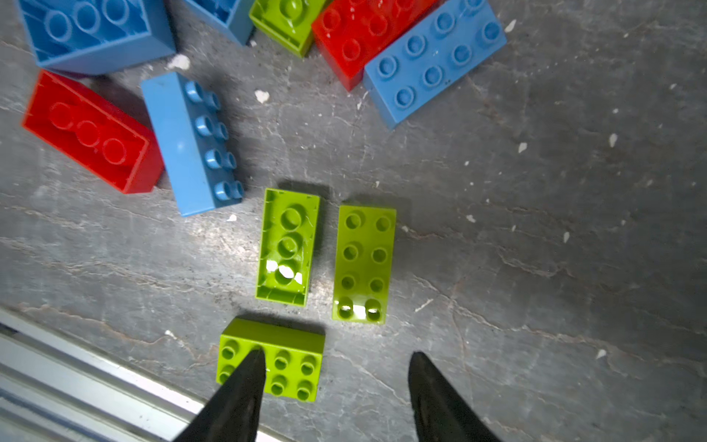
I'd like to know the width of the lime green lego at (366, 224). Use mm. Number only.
31
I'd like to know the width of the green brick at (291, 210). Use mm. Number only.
31
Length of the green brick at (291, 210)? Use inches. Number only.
2.5
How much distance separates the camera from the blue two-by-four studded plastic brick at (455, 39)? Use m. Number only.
0.123
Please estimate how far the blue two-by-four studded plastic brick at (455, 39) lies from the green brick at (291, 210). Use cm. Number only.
12.0
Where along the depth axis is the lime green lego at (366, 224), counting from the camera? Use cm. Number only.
13.7
